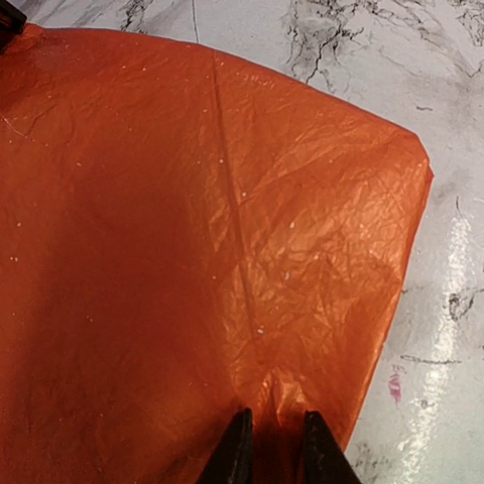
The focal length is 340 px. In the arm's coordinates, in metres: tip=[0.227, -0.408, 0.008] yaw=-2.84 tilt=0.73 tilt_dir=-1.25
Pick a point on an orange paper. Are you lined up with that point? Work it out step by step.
Orange paper: pixel (182, 226)
Where the gripper would land if lowered straight down: (277, 425)
Error right in the picture ≈ -0.031 m
Error up in the picture ≈ 0.063 m
Picture right, in the arm's axes = (cos(yaw), sin(yaw)) = (cos(-2.84), sin(-2.84)) = (-0.955, -0.297)
Picture up, in the arm's axes = (-sin(yaw), cos(yaw)) = (0.297, -0.955)
Move = error right × picture right + error up × picture up = -0.031 × (-0.955, -0.297) + 0.063 × (0.297, -0.955) = (0.048, -0.051) m
Goal = tip + move = (0.227, -0.408) + (0.048, -0.051) = (0.275, -0.459) m
Distance to move = √(0.048² + (-0.051)²) = 0.070 m
Lined up (within 0.02 m)? 0.070 ≥ 0.02, so no
